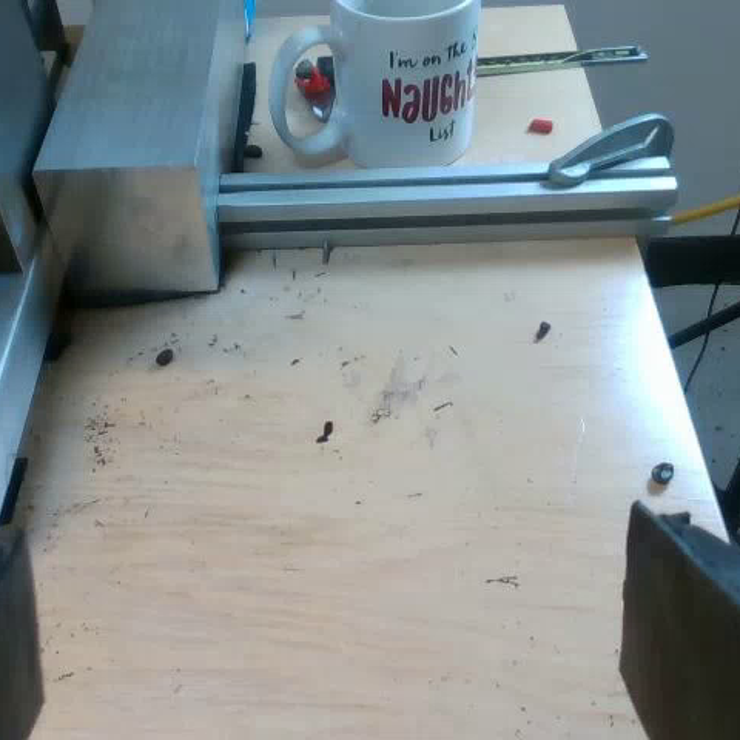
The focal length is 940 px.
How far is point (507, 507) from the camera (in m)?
0.393
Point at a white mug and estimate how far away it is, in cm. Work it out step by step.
Position in the image: (393, 77)
Endpoints: (270, 84), (475, 84)
Size in pixels = 475 − 270 = 205 px
Actual size ≈ 11.8 cm
Distance from the camera = focal length × actual size ÷ size in pixels = 940 × 11.8 ÷ 205 = 54.1 cm
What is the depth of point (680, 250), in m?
1.543
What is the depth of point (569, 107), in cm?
60.4
